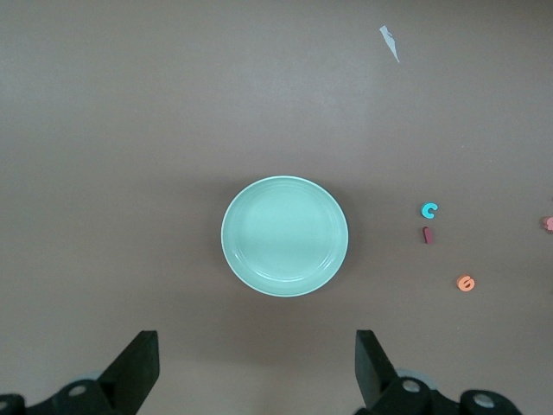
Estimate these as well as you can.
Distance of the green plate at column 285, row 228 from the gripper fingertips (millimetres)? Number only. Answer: 377
